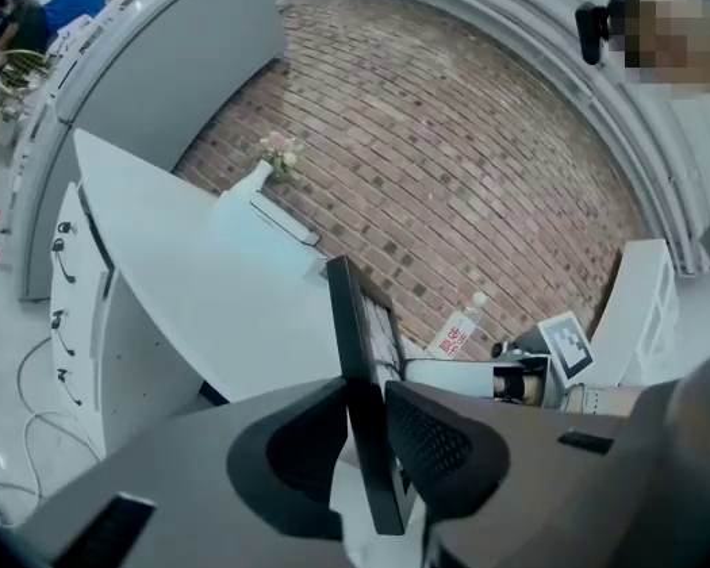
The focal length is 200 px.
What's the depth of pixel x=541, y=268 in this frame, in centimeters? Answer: 70 cm
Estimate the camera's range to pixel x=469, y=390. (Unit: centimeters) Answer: 14 cm
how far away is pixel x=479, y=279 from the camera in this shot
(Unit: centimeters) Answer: 72 cm
